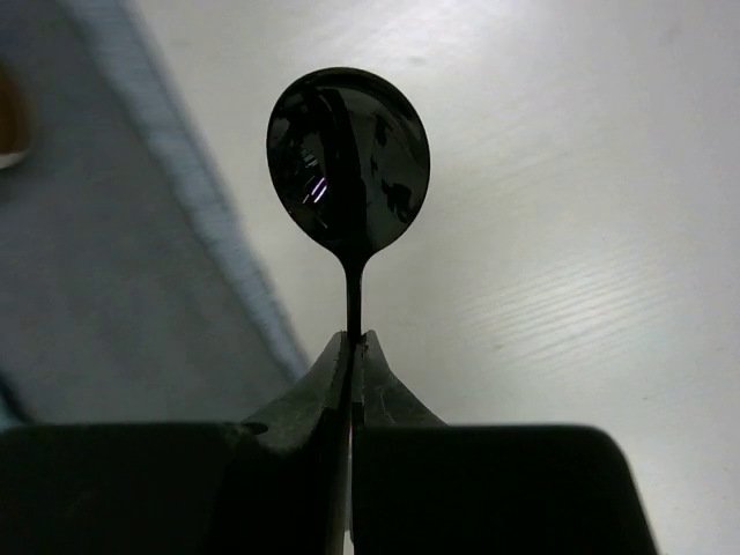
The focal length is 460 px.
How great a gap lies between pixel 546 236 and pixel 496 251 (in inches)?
1.11

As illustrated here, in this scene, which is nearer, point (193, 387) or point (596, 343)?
point (596, 343)

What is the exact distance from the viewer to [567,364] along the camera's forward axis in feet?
0.907

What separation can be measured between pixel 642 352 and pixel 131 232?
31.4cm

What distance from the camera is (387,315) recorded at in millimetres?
279

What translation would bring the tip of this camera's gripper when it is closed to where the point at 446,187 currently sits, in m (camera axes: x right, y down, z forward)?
(0.046, -0.070, 0.103)

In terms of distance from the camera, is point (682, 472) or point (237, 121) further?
point (682, 472)

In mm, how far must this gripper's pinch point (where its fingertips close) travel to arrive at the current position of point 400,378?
150

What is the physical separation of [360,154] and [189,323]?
0.215 metres

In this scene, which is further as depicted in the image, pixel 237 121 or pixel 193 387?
pixel 193 387

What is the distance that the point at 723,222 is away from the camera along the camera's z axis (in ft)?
0.797

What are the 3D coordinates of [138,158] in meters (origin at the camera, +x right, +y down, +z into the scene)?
(-0.135, -0.070, 0.261)

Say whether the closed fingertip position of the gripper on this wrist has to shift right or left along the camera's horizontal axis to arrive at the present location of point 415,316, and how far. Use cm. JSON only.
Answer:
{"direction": "right", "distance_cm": 3.1}

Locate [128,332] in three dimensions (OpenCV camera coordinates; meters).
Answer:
(-0.158, 0.034, 0.295)

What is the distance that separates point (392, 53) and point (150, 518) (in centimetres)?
24.6

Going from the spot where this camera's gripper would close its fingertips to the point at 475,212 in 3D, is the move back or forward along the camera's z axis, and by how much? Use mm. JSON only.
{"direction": "forward", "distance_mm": 106}

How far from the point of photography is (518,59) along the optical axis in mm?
230

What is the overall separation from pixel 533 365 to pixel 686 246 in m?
0.107

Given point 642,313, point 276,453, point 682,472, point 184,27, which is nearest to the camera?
point 276,453

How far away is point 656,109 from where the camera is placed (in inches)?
9.05

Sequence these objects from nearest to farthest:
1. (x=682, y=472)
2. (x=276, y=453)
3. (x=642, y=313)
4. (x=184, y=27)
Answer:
(x=276, y=453)
(x=184, y=27)
(x=642, y=313)
(x=682, y=472)

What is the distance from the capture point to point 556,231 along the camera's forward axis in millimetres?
253

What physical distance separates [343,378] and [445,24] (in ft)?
0.659

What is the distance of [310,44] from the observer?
0.237 m

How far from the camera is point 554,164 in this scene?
24.3 cm

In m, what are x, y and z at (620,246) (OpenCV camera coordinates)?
(0.138, -0.019, 0.252)

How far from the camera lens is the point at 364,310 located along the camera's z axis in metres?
0.279
